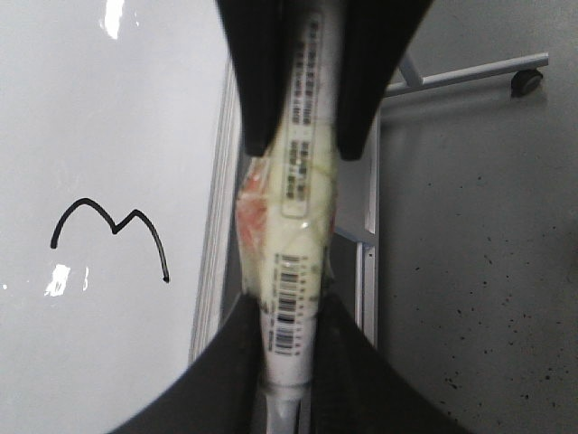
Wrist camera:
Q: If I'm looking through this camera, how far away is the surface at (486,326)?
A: 0.952m
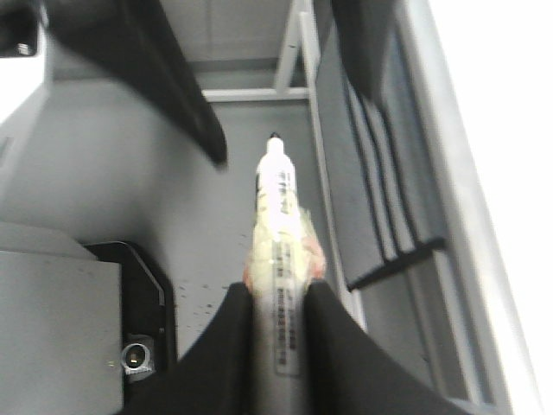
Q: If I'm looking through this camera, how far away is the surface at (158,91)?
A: 0.124m
